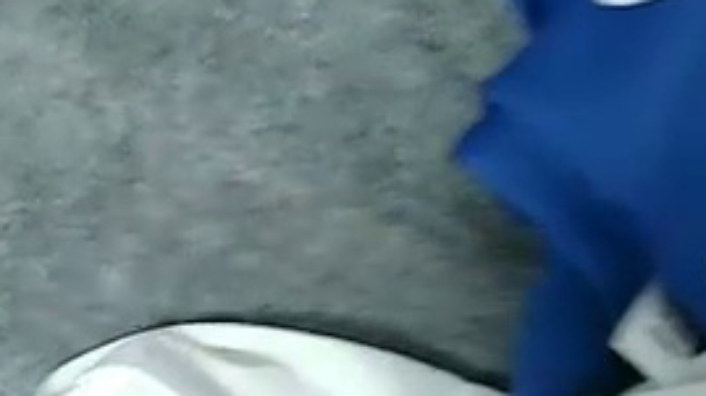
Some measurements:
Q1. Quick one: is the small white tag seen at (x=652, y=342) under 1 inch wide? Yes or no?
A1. yes

